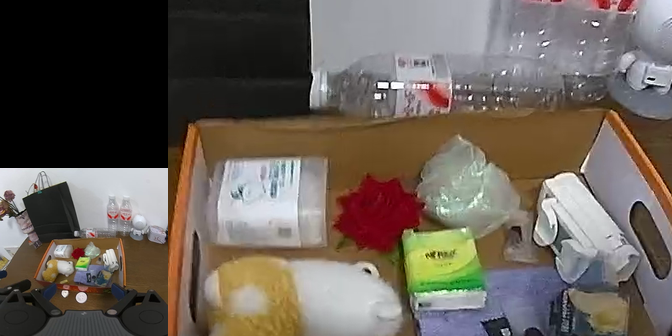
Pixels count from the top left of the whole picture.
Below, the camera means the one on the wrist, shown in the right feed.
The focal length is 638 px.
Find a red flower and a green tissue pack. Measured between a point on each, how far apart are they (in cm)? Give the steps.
Red flower: pixel (378, 213), depth ~ 45.0 cm
Green tissue pack: pixel (442, 270), depth ~ 40.8 cm
Gap in the image plane ~ 5.3 cm
Depth gap = 45.0 - 40.8 = 4.2 cm
Total distance = sqrt(gap in the image plane**2 + depth gap**2) = sqrt(5.3**2 + 4.2**2) = 6.8 cm
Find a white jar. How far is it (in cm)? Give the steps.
Position in the image: (271, 202)
Edges: (209, 203), (326, 203)
Span in the image = 326 - 209 = 117 px
Real span ~ 8.2 cm
Depth = focal length * real span / span in the image = 638 * 8.2 / 117 = 44.7 cm
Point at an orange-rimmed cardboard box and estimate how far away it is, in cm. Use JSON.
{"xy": [177, 257], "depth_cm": 35.8}
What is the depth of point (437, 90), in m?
0.523
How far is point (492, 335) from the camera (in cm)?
39.5
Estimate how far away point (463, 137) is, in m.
0.481
